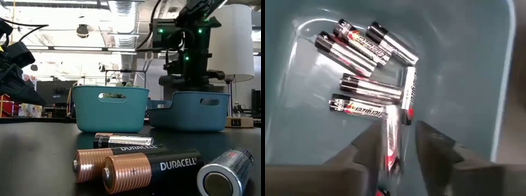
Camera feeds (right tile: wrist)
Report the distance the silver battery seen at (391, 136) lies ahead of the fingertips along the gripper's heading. approx. 27 millimetres
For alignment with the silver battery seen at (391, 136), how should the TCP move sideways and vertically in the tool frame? 0 millimetres to the left, then 22 millimetres down
